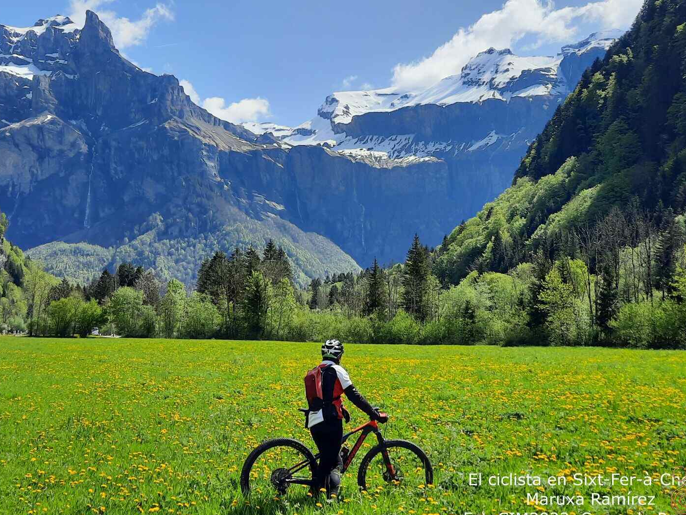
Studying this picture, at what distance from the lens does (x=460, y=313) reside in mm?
74401

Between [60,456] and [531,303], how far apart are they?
65.6 metres

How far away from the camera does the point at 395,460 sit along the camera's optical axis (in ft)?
31.4

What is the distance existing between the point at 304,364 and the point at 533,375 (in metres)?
16.3

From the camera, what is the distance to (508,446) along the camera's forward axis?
12.0m

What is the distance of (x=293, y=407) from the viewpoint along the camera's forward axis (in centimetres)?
1796

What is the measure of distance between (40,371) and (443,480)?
1201 inches

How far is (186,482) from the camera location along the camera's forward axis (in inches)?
384

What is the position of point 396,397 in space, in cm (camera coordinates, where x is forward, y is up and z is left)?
(2001, -623, -239)

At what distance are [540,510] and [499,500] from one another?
767 mm

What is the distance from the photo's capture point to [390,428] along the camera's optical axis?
14.2 metres

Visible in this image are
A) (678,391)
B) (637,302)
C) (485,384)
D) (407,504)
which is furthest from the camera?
(637,302)

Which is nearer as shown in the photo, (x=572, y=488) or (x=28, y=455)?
(x=572, y=488)

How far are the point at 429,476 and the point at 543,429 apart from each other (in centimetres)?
624

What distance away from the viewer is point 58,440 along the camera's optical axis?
13075 millimetres

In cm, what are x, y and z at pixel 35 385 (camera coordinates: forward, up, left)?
(2379, -666, 1596)

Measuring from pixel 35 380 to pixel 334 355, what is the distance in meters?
25.0

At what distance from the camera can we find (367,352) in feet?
163

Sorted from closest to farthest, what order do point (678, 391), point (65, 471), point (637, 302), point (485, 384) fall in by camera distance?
1. point (65, 471)
2. point (678, 391)
3. point (485, 384)
4. point (637, 302)

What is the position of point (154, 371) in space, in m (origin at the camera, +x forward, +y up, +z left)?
(30.60, -7.67, 12.63)

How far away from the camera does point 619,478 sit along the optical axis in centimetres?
933

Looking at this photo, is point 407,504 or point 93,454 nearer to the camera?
point 407,504

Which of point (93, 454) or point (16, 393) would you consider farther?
point (16, 393)
